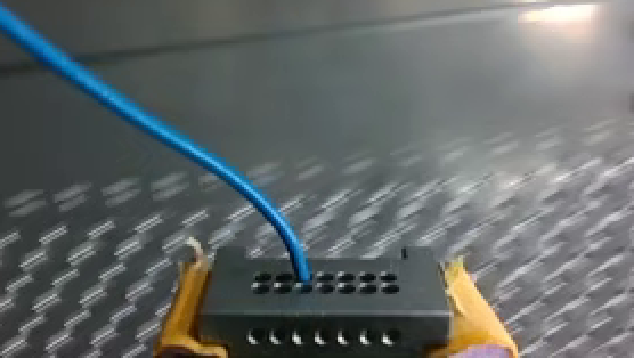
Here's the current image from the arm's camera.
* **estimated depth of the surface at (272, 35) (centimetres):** 27.0
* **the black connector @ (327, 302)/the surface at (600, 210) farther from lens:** surface at (600, 210)
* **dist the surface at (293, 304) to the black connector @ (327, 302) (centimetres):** 0.6
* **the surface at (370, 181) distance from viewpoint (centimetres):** 28.9
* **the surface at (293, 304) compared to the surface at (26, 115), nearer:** surface at (293, 304)
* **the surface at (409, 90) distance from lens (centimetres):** 27.9
